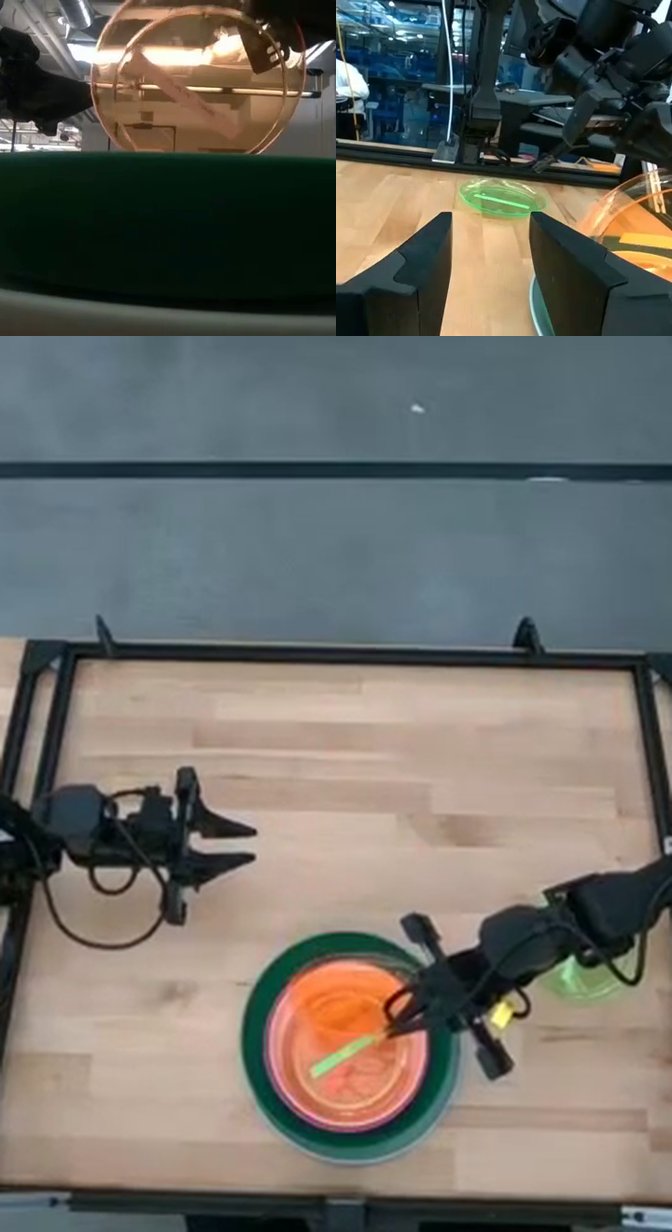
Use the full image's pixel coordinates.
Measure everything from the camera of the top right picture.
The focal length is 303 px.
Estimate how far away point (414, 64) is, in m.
3.331
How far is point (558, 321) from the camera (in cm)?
8.2
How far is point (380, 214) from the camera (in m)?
0.447
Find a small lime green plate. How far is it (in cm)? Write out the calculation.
Position in the image: (503, 198)
Edges: (459, 192), (544, 205)
Apparent span = √((544 - 459)² + (205 - 192)²) = 86 px
True span ≈ 15.6 cm
Distance from the camera = focal length × true span / apparent span = 303 × 15.6 / 86 = 55.0 cm
